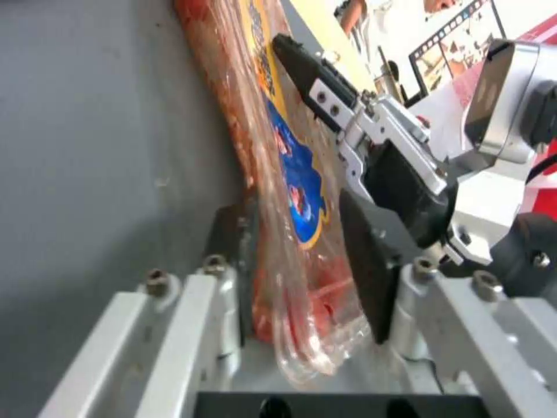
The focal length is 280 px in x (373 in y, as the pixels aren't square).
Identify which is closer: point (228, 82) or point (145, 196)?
point (145, 196)

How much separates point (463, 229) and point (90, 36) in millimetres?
204

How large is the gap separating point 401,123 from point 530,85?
0.060 metres

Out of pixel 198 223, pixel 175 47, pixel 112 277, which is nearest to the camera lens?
pixel 112 277

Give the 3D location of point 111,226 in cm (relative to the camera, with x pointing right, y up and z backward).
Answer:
(-6.3, -0.5, -10.5)

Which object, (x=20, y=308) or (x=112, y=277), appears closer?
(x=20, y=308)

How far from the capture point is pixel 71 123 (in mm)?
106

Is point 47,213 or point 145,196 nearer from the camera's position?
point 47,213

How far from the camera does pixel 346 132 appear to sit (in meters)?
0.174

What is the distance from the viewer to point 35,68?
10.3 centimetres

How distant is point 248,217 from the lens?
0.345 ft

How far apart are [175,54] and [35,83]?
0.080 meters

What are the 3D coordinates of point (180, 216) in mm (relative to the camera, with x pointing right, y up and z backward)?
(-46, -2, -131)

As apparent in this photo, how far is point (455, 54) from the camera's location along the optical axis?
1289 mm

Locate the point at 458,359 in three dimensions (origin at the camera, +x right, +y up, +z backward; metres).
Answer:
(0.041, -0.026, -0.064)

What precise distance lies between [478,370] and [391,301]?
30 millimetres

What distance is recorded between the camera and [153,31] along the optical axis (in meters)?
0.160

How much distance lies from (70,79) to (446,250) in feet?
0.642

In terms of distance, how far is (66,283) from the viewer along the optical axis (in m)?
0.088

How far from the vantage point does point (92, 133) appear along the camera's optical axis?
0.367ft

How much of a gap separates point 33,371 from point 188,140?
0.328 feet

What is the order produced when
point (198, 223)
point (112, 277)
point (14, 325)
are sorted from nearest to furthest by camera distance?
point (14, 325)
point (112, 277)
point (198, 223)

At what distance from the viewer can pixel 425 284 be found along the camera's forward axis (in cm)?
7.8
